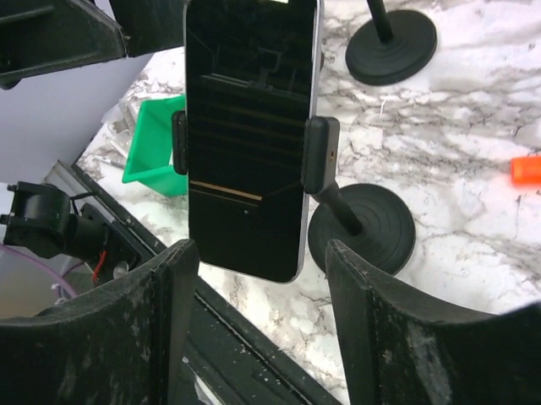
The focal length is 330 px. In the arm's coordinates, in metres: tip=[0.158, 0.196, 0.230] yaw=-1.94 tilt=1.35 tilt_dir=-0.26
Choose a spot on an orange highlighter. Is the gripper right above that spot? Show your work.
Orange highlighter: at (525, 168)
Spot straight below the gripper: (293, 267)
Gap right in the picture ≈ 0.161 m
Gap up in the picture ≈ 0.111 m
Picture right, in the arm's axes = (cos(yaw), sin(yaw)) = (cos(-1.94), sin(-1.94)) = (-0.361, -0.933)
Picture up, in the arm's axes = (-sin(yaw), cos(yaw)) = (0.933, -0.361)
Move = gap right * picture right + gap up * picture up = 0.161 * (-0.361, -0.933) + 0.111 * (0.933, -0.361) = (0.045, -0.190) m
New position = tip + move = (0.158, 0.196) + (0.045, -0.190) = (0.203, 0.006) m
Length of the move = sqrt(0.045^2 + (-0.190)^2) = 0.195 m
Lined up (within 0.02 m)? 0.195 >= 0.02, so no
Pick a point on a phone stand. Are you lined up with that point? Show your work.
Phone stand: at (395, 44)
Spot straight below the gripper: (293, 267)
Gap right in the picture ≈ 0.082 m
Gap up in the picture ≈ 0.310 m
Picture right, in the arm's axes = (cos(yaw), sin(yaw)) = (cos(-1.94), sin(-1.94)) = (-0.361, -0.933)
Picture up, in the arm's axes = (-sin(yaw), cos(yaw)) = (0.933, -0.361)
Move = gap right * picture right + gap up * picture up = 0.082 * (-0.361, -0.933) + 0.310 * (0.933, -0.361) = (0.260, -0.188) m
New position = tip + move = (0.158, 0.196) + (0.260, -0.188) = (0.418, 0.008) m
Length of the move = sqrt(0.260^2 + (-0.188)^2) = 0.321 m
Lined up (within 0.02 m)? 0.321 >= 0.02, so no
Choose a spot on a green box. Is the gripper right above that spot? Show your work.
Green box: at (156, 143)
Spot straight below the gripper: (293, 267)
Gap right in the picture ≈ -0.279 m
Gap up in the picture ≈ 0.264 m
Picture right, in the arm's axes = (cos(yaw), sin(yaw)) = (cos(-1.94), sin(-1.94)) = (-0.361, -0.933)
Picture up, in the arm's axes = (-sin(yaw), cos(yaw)) = (0.933, -0.361)
Move = gap right * picture right + gap up * picture up = -0.279 * (-0.361, -0.933) + 0.264 * (0.933, -0.361) = (0.347, 0.165) m
New position = tip + move = (0.158, 0.196) + (0.347, 0.165) = (0.505, 0.361) m
Length of the move = sqrt(0.347^2 + 0.165^2) = 0.384 m
Lined up (within 0.02 m)? 0.384 >= 0.02, so no
